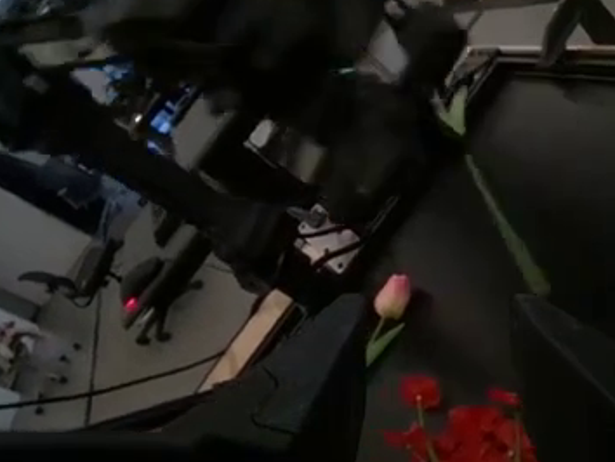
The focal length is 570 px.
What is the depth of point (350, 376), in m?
0.082
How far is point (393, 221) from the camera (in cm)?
69.3
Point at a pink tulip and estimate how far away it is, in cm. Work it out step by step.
Position in the image: (393, 296)
Edge pixels: (382, 318), (404, 275)
Size in the image = sqrt((404 - 382)**2 + (318 - 275)**2) = 48 px
Real size ~ 4.9 cm
Distance = focal length * real size / size in the image = 570 * 4.9 / 48 = 58.2 cm
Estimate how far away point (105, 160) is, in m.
0.550
